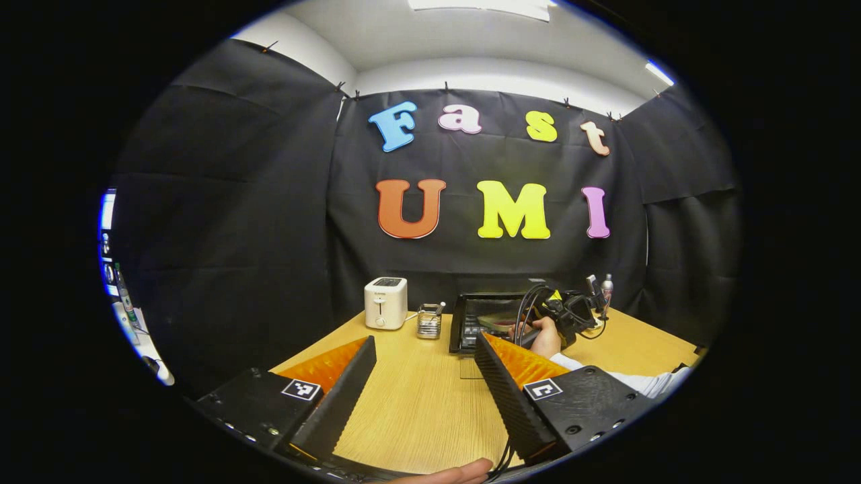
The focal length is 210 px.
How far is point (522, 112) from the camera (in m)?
0.871
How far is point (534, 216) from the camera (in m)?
0.843
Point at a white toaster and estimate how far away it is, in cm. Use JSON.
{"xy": [387, 288], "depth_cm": 62.2}
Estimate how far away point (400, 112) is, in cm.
90.3
